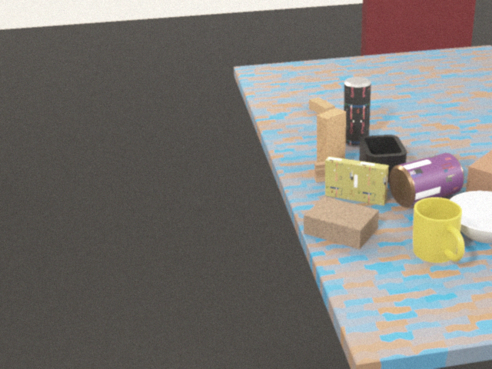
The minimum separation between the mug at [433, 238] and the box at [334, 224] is 0.068 metres.
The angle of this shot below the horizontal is 28 degrees.
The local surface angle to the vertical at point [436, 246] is 3 degrees.
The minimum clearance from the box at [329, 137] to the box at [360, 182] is 0.057 metres.
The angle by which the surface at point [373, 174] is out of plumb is 0 degrees.
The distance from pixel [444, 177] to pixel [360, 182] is 0.141 metres.
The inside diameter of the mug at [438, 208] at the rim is 0.065 metres.
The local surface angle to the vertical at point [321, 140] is 0 degrees.
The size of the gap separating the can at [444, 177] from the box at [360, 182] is 0.010 metres.
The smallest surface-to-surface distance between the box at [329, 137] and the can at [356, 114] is 0.088 metres.
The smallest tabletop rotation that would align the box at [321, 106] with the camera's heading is 27 degrees.
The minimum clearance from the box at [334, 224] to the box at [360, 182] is 0.062 metres.
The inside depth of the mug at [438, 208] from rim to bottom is 0.067 metres.
